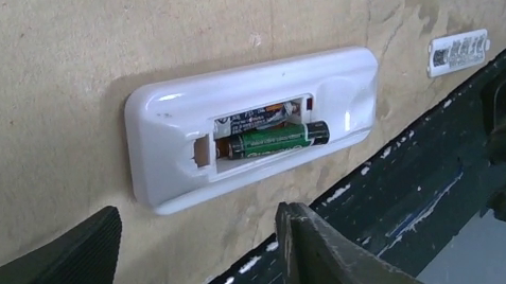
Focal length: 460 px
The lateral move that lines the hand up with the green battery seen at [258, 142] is 19 mm right.
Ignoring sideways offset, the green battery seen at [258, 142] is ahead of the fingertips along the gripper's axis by 39 mm.
